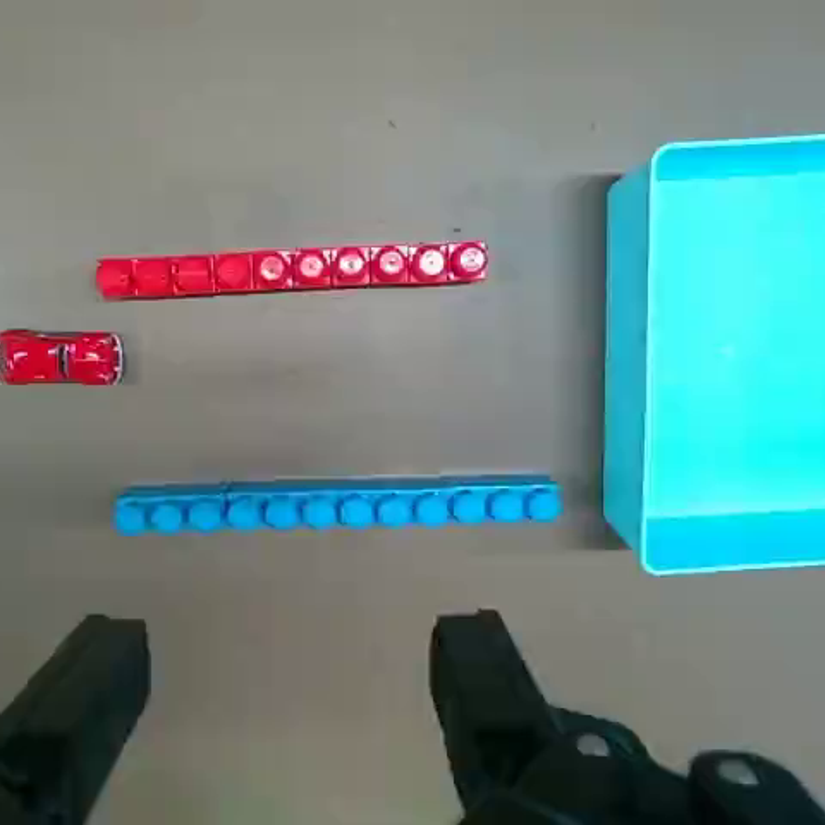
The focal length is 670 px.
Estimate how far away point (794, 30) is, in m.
0.540
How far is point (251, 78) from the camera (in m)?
0.542
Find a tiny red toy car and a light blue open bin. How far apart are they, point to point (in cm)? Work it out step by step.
Tiny red toy car: at (57, 360), depth ≈ 54.9 cm
Light blue open bin: at (631, 361), depth ≈ 54.1 cm
Gap across the image ≈ 47.2 cm
Depth gap = 54.9 - 54.1 = 0.8 cm
Distance = √(gap across the image² + depth gap²) = √(47.2² + 0.8²) = 47.2 cm
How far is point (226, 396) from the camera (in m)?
0.588
